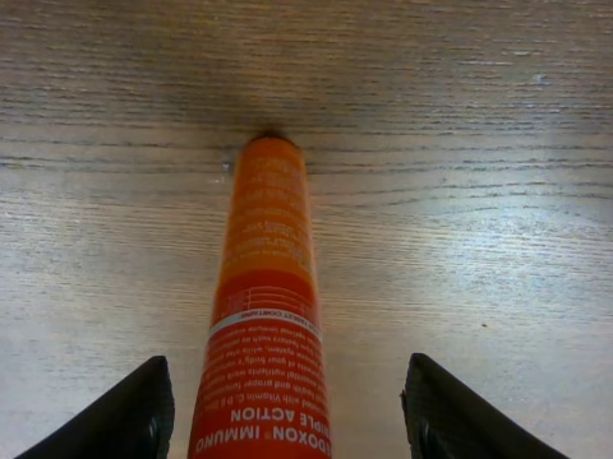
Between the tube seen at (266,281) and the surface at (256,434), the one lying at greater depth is the tube seen at (266,281).
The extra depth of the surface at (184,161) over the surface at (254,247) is 5.9 cm.
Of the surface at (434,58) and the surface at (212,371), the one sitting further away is the surface at (434,58).
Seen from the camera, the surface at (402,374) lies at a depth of 25.6 cm.
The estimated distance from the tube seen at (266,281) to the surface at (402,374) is 19.1 cm.
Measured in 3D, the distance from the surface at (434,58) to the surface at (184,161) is 10.0 cm.
